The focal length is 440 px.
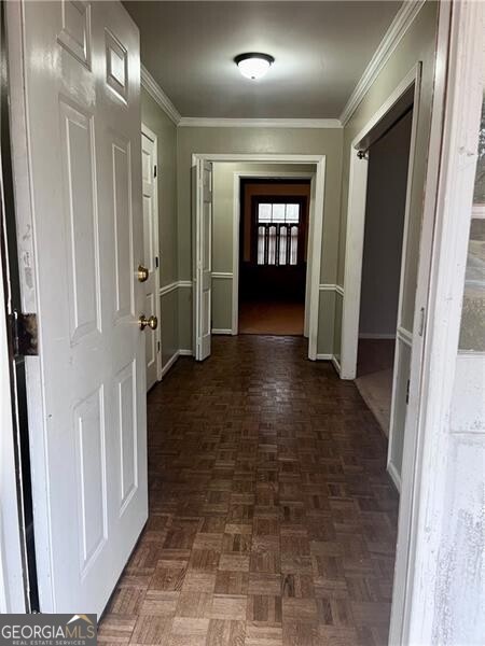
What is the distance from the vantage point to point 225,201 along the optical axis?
221 inches

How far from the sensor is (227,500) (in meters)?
2.10

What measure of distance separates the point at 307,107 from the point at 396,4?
68.4 inches

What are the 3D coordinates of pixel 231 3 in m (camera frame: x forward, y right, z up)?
(2.20, -0.06, 1.61)

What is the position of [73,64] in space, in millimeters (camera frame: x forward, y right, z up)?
(1087, -421, 646)

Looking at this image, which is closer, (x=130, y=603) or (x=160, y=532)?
(x=130, y=603)

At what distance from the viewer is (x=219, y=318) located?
5.86m

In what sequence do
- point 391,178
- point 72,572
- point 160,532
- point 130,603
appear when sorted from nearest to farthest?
point 72,572 < point 130,603 < point 160,532 < point 391,178

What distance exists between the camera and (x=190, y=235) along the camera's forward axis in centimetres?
459

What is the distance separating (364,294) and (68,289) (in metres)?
5.07

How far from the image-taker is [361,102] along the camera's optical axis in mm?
3400

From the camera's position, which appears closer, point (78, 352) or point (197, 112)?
point (78, 352)

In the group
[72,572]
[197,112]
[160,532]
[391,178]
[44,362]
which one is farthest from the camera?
[391,178]

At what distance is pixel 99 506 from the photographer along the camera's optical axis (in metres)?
1.34

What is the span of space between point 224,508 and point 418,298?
4.77 ft

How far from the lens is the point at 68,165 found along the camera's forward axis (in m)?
1.08

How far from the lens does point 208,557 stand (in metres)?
1.72

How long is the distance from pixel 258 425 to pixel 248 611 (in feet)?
4.92

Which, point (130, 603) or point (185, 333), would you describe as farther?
point (185, 333)

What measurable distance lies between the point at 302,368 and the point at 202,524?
8.41 feet

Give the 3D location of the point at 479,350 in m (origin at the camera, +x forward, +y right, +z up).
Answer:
(0.97, 0.52, -0.06)

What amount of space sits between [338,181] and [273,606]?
382cm

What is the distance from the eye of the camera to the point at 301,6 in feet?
7.30
